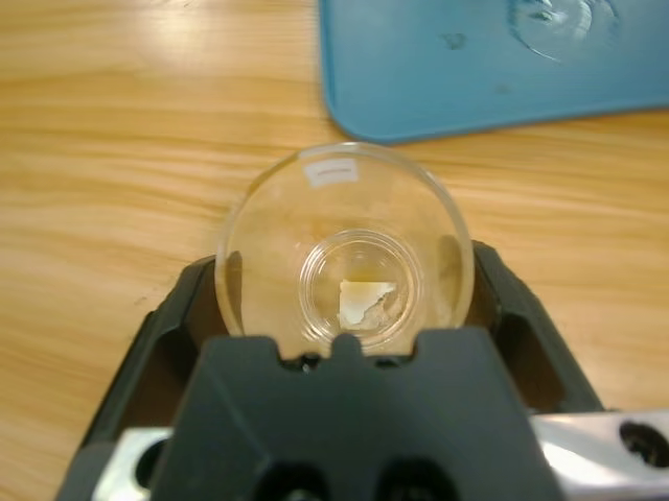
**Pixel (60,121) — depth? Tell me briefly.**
The photo places pixel (60,121) at a depth of 21.3 cm.

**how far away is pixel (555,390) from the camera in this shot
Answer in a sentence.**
The distance from the camera to pixel (555,390) comes out to 6.4 cm.

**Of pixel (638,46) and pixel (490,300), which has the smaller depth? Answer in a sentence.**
Between pixel (638,46) and pixel (490,300), the one closer to the camera is pixel (490,300).

